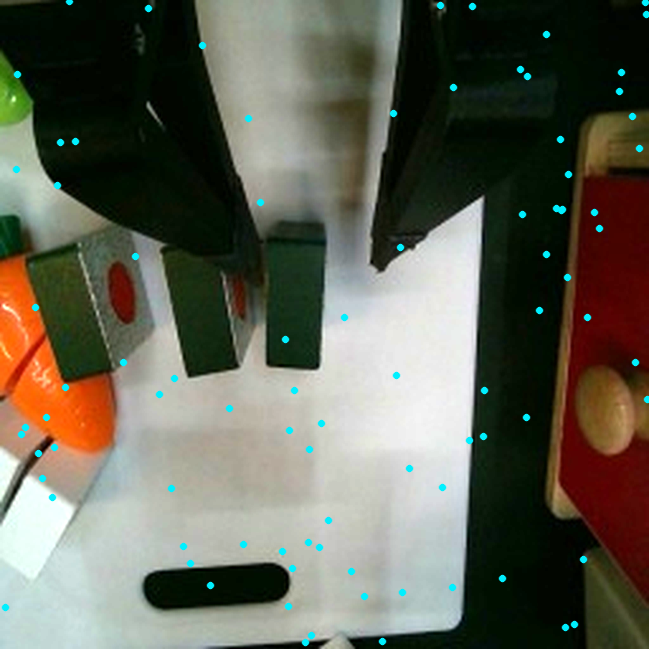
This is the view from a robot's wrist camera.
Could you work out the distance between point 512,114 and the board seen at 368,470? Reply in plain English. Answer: That's roughly 155 mm.
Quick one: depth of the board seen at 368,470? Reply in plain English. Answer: The board seen at 368,470 sits about 200 mm away.
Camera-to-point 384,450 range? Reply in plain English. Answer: 198 mm or so.
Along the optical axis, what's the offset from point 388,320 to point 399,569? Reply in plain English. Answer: by 28 mm
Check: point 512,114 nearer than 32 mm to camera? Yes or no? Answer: no
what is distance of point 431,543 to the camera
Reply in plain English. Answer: Maybe 209 mm.
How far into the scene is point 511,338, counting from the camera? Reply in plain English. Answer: 187 mm from the camera.
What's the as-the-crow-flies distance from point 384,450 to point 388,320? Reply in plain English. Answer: About 50 mm apart.
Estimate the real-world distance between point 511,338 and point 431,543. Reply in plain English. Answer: It comes to 91 mm.
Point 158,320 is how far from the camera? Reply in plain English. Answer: Somewhere near 181 mm.
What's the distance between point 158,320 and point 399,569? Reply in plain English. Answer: roughly 156 mm
